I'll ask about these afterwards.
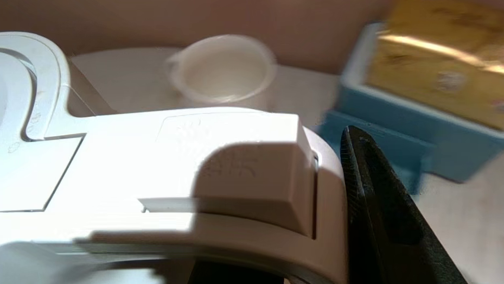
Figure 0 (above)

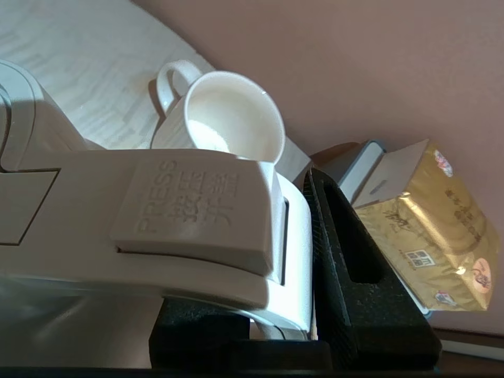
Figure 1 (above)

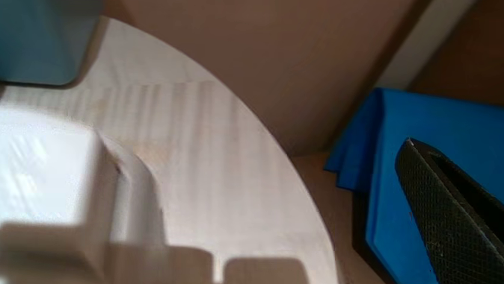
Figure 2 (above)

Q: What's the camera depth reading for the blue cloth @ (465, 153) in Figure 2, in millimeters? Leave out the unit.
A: 495
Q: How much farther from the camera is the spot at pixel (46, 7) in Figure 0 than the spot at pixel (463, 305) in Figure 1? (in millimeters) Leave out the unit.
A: 184
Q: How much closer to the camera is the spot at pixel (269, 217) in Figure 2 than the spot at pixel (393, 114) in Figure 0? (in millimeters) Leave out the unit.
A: 85
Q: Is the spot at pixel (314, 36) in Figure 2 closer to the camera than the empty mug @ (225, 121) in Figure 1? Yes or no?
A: No
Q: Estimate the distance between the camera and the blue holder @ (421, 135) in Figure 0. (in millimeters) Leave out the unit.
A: 330
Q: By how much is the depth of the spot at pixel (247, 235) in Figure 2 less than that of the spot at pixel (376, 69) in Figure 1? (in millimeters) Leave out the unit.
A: 93
